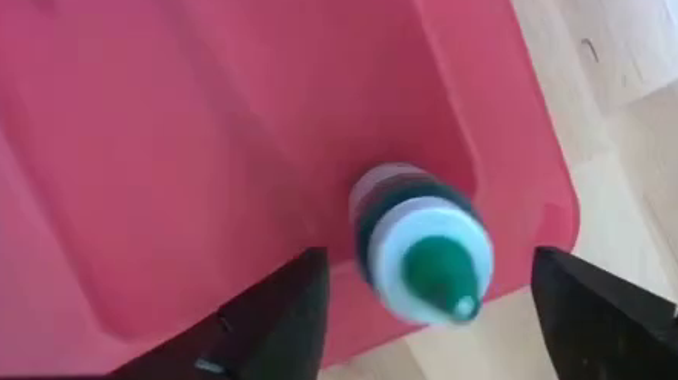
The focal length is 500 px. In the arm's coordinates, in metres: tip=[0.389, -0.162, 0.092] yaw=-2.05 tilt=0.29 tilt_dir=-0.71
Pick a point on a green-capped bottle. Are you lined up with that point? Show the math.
Green-capped bottle: at (421, 256)
Going straight down, the gripper lands at: (442, 276)
Gap right in the picture ≈ -0.004 m
Gap up in the picture ≈ 0.004 m
Picture right, in the arm's axes = (cos(yaw), sin(yaw)) = (cos(-2.05), sin(-2.05)) = (-0.461, -0.887)
Picture up, in the arm's axes = (-sin(yaw), cos(yaw)) = (0.887, -0.461)
Move = gap right × picture right + gap up × picture up = -0.004 × (-0.461, -0.887) + 0.004 × (0.887, -0.461) = (0.005, 0.002) m
Target = tip + move = (0.389, -0.162) + (0.005, 0.002) = (0.394, -0.160) m
Length of the move = √(0.005² + 0.002²) = 0.005 m
Lined up (within 0.02 m)? 0.005 < 0.02, so yes
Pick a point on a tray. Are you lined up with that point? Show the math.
Tray: at (137, 115)
Going straight down, the gripper lands at: (442, 276)
Gap right in the picture ≈ -0.104 m
Gap up in the picture ≈ 0.040 m
Picture right, in the arm's axes = (cos(yaw), sin(yaw)) = (cos(-2.05), sin(-2.05)) = (-0.461, -0.887)
Picture up, in the arm's axes = (-sin(yaw), cos(yaw)) = (0.887, -0.461)
Move = gap right × picture right + gap up × picture up = -0.104 × (-0.461, -0.887) + 0.040 × (0.887, -0.461) = (0.083, 0.074) m
Target = tip + move = (0.389, -0.162) + (0.083, 0.074) = (0.472, -0.088) m
Length of the move = √(0.083² + 0.074²) = 0.111 m
Lined up (within 0.02 m)? 0.111 ≥ 0.02, so no
